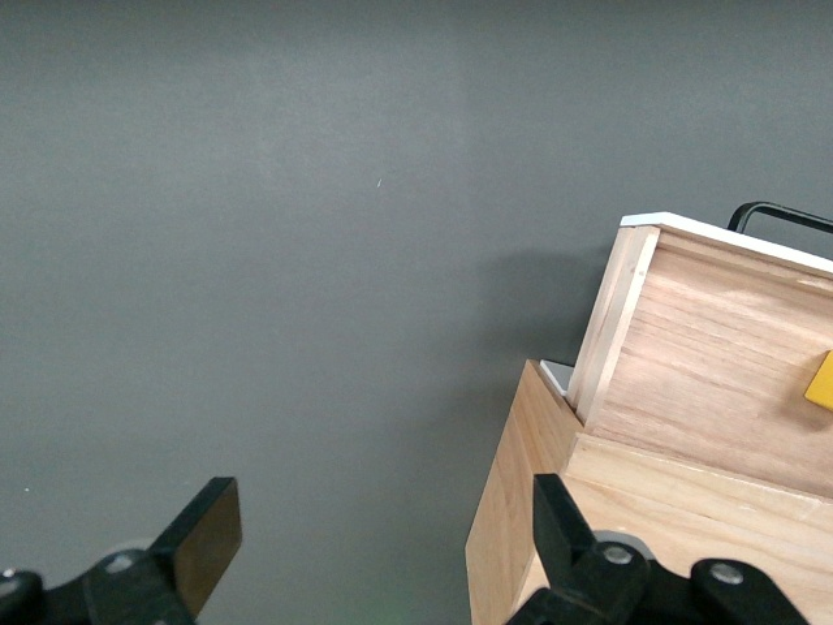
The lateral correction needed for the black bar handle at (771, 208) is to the right.
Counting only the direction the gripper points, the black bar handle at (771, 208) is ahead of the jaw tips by 9.9 in.
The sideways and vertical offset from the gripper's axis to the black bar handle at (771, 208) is 11.5 in right and 5.1 in up.
